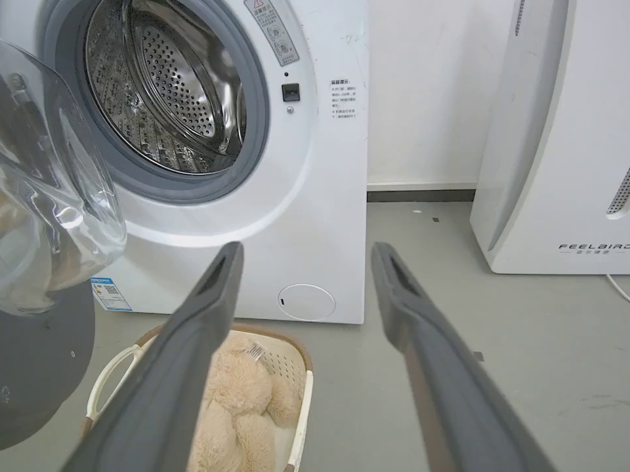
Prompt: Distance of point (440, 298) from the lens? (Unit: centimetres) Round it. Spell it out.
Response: seventy-four centimetres

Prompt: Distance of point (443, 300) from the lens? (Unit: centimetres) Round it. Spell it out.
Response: seventy-four centimetres

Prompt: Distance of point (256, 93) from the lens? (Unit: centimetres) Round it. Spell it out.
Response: forty-two centimetres

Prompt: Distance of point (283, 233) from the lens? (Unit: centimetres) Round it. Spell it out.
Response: fifty-four centimetres

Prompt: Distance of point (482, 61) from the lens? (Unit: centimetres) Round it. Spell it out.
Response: seventy-nine centimetres

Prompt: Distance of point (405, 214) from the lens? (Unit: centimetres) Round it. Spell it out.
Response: one hundred two centimetres

